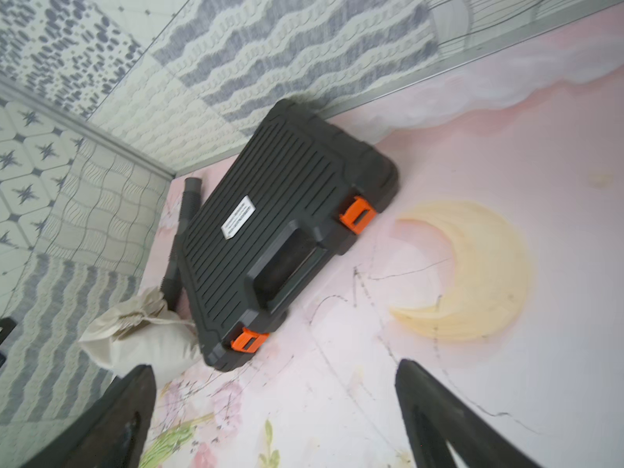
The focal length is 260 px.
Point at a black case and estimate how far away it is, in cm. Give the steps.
Pixel: (301, 169)
Edges: (198, 336), (346, 134)
Size in the image = √((346 − 198)² + (336 − 134)²) = 250 px
Physical size ≈ 34.9 cm
Depth = focal length × physical size ÷ size in the image = 260 × 34.9 ÷ 250 = 36.3 cm
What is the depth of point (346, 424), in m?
0.31
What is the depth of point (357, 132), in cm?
43.6
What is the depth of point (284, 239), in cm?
36.5
